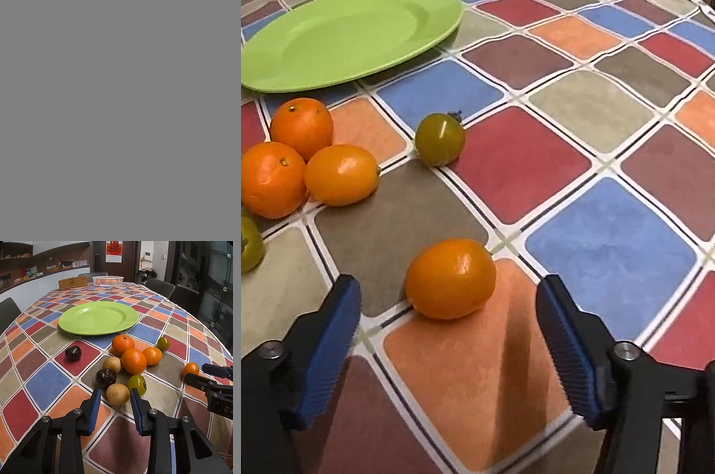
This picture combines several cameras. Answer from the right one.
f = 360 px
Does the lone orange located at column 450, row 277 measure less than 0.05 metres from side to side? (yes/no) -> yes
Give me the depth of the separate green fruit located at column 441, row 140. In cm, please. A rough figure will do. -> That's 18 centimetres.
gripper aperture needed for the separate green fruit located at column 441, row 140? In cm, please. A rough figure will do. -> About 3 centimetres, judging by the image.
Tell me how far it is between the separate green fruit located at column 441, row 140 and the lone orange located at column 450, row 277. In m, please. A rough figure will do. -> About 0.08 metres, straight-line.
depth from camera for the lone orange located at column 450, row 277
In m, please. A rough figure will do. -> Somewhere near 0.12 metres.
